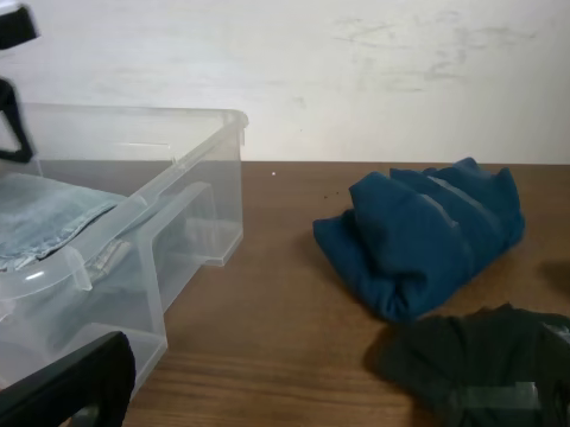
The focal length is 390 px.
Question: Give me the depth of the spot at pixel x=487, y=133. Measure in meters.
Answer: 0.552 m

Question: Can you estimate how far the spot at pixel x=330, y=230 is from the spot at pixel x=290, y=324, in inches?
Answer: 3.4 in

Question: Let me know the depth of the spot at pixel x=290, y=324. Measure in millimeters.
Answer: 324 mm

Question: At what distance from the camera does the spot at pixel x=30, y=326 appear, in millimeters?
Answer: 199 mm

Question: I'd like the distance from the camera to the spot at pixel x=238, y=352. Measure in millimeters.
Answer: 303 mm

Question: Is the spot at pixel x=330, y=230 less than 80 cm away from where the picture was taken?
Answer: Yes

